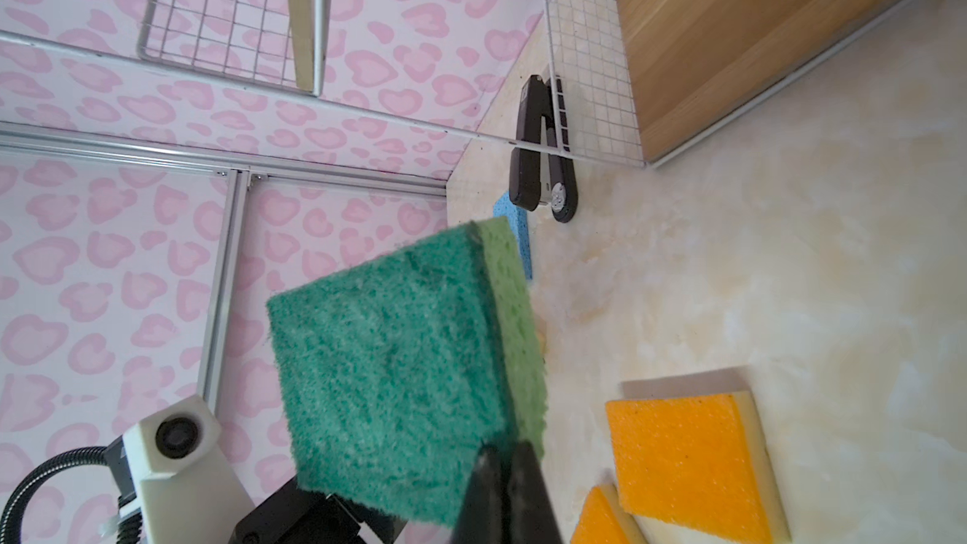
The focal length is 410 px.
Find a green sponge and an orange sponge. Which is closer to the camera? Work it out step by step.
Green sponge: at (405, 344), depth ≈ 9.6 cm
Orange sponge: at (696, 477), depth ≈ 24.4 cm
Depths: 9.6 < 24.4
Closer to the camera: green sponge
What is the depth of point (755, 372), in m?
0.235
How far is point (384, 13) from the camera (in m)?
0.536
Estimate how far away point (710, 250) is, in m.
0.267
